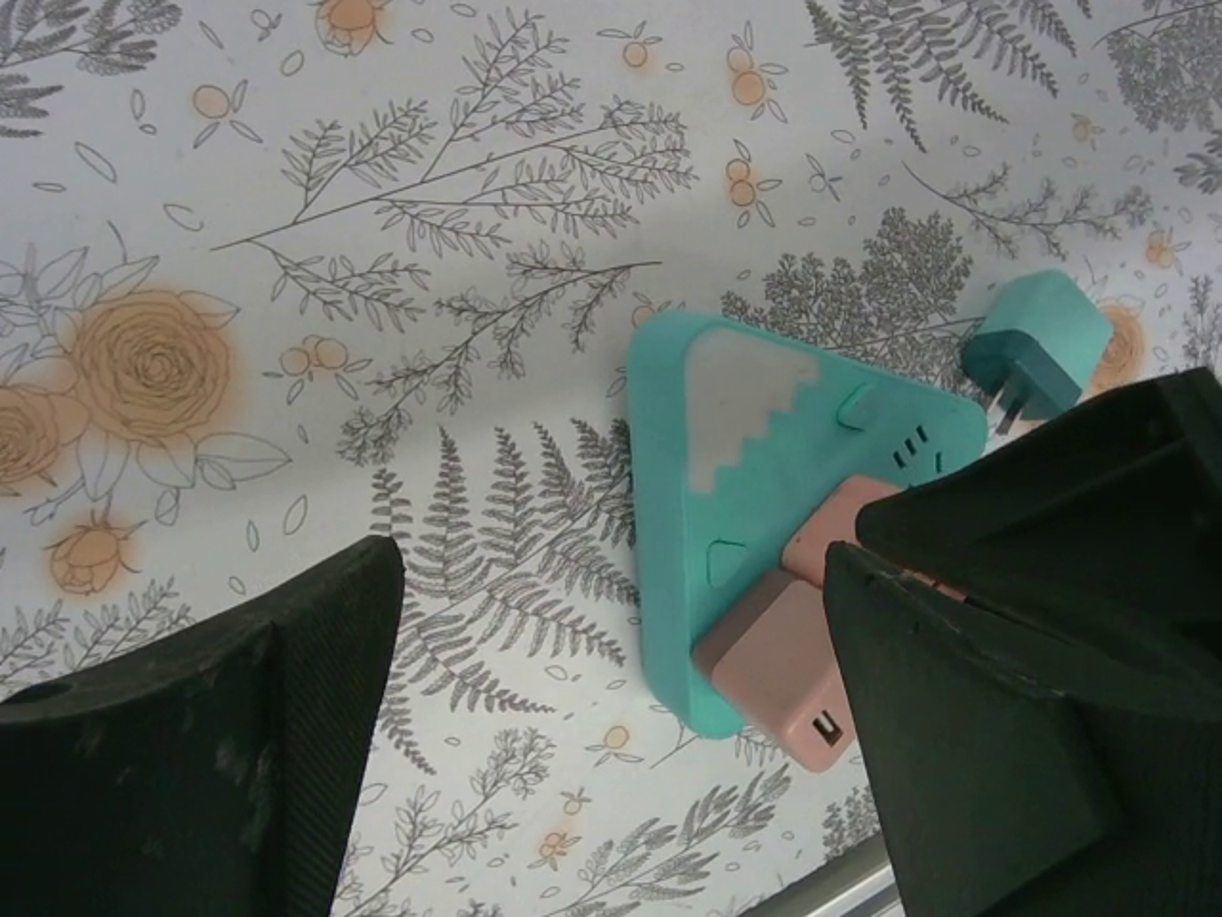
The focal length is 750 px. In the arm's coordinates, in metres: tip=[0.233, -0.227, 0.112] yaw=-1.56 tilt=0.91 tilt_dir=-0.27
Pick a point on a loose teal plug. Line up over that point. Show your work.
Loose teal plug: at (1032, 344)
Where the gripper would land: (510, 516)
Gap right in the image ~ 0.191 m
Gap up in the image ~ 0.061 m
Image right, in the arm's axes = (cos(yaw), sin(yaw)) = (cos(-1.56), sin(-1.56)) = (0.011, -1.000)
Image up, in the arm's axes = (-sin(yaw), cos(yaw)) = (1.000, 0.011)
Move = gap right * image right + gap up * image up = 0.191 * (0.011, -1.000) + 0.061 * (1.000, 0.011) = (0.063, -0.190) m
Goal = tip + move = (0.233, -0.227) + (0.063, -0.190) = (0.296, -0.417) m
Distance to move = sqrt(0.063**2 + (-0.190)**2) = 0.200 m
Lined up already (within 0.02 m)? 0.200 >= 0.02, so no
